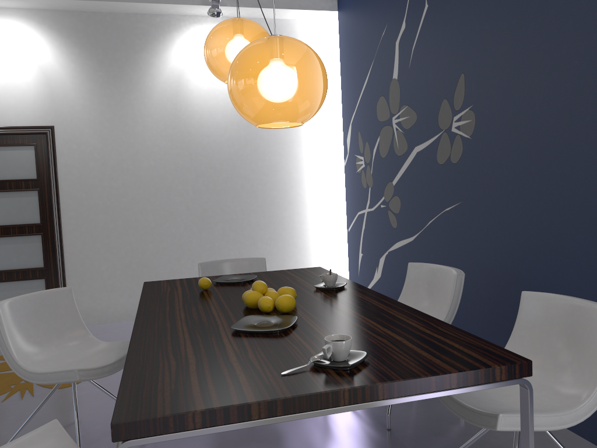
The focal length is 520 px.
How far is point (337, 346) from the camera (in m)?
1.478
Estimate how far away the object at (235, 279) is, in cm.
302.9
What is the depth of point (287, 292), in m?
2.309
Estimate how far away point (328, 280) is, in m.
2.643
